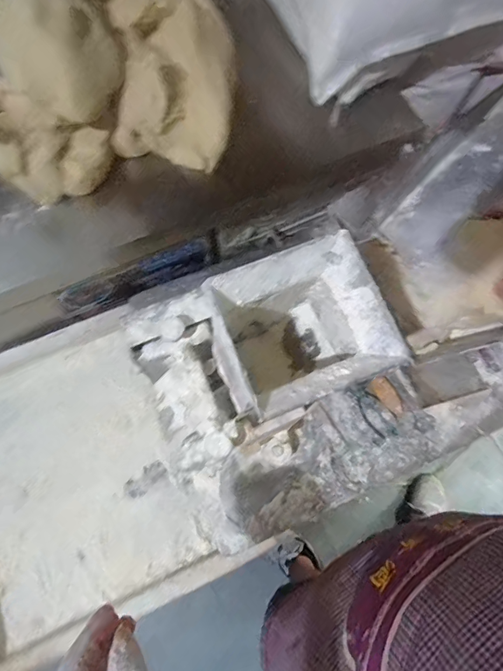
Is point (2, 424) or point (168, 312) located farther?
point (2, 424)

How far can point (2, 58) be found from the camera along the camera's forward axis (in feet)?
1.493

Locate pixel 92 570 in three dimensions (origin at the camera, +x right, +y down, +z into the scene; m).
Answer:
(-0.240, 0.355, 0.615)

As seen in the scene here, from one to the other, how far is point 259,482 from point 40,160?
0.530 m

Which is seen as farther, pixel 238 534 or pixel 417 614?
pixel 238 534

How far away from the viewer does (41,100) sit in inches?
18.60

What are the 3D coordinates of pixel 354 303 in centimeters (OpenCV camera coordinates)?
(8.2, -2.6, 32.5)

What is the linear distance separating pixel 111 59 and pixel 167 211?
7.84 inches

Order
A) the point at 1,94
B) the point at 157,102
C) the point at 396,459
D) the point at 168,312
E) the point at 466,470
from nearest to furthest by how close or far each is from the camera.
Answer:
1. the point at 168,312
2. the point at 1,94
3. the point at 157,102
4. the point at 396,459
5. the point at 466,470

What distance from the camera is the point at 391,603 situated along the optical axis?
1.190 feet

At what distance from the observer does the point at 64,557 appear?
62.2 centimetres

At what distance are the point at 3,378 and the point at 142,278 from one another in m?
0.283

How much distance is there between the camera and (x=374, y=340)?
32.1 cm

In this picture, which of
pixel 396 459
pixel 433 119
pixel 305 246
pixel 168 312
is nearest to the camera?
pixel 305 246

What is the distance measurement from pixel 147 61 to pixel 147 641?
3.950 feet

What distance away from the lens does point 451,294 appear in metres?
0.425

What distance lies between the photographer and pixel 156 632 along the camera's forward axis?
1018 mm

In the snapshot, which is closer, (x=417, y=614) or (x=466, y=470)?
(x=417, y=614)

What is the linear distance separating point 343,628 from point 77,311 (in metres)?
0.577

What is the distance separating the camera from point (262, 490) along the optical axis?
1.973 ft

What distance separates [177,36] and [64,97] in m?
0.202

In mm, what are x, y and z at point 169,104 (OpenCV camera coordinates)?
(-111, -315, 555)

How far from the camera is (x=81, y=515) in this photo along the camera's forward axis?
640 mm
